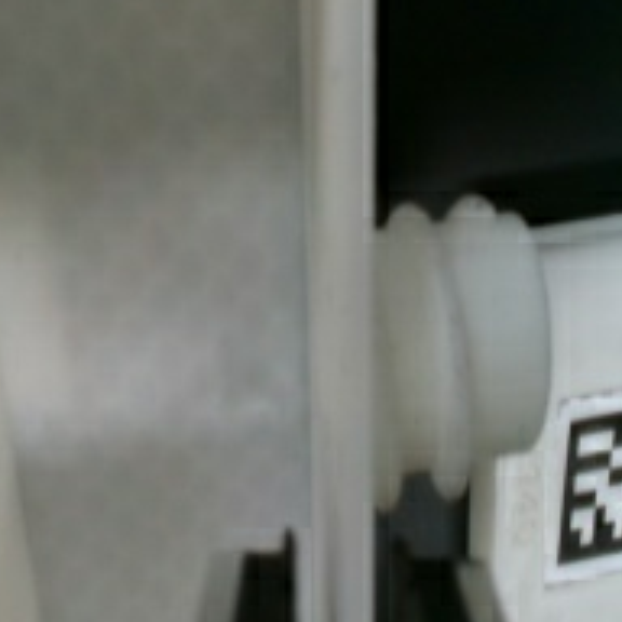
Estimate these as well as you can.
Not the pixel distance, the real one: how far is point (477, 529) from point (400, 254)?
Roughly 5.8 centimetres.
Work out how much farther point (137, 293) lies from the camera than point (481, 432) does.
by 2.9 centimetres
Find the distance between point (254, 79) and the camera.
About 9.1 centimetres from the camera.
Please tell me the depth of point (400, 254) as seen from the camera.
It's roughly 6.9 centimetres from the lens.
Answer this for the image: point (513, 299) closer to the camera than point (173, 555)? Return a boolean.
true
